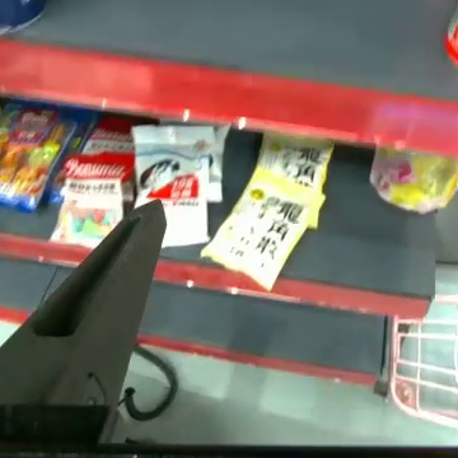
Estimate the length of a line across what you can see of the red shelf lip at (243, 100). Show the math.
Physical size ≈ 4.0 cm
Edge pixels: (240, 125), (247, 73)
Size in pixels = sqrt((247 - 240)^2 + (125 - 73)^2) = 52 px
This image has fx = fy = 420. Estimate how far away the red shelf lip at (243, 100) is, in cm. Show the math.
Depth = focal length * physical size / size in pixels = 420 * 4.0 / 52 = 32.3 cm
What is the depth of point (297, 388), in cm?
107.8
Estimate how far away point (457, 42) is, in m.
0.31
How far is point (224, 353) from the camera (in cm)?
102.8
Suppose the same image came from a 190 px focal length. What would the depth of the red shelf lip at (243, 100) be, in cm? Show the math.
Depth = focal length * physical size / size in pixels = 190 * 4.0 / 52 = 14.6 cm
